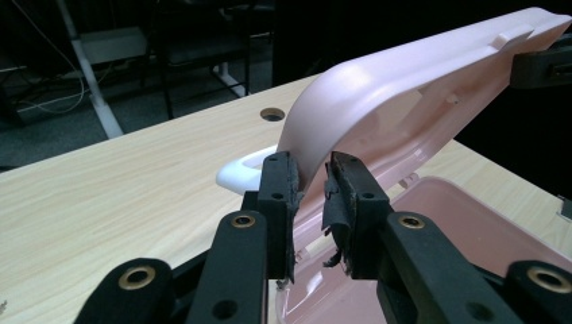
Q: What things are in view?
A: Open pink box, white object, wooden table, black grippers
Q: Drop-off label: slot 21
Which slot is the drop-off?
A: Slot 21
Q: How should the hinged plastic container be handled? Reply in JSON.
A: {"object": "hinged plastic container", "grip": "gentle", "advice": "swing the top slowly about its hinge and avoid bending it"}
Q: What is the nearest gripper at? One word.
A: Lid
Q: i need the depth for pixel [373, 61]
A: About 9 centimetres
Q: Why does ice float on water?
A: Ice floats because it is less dense than liquid water.
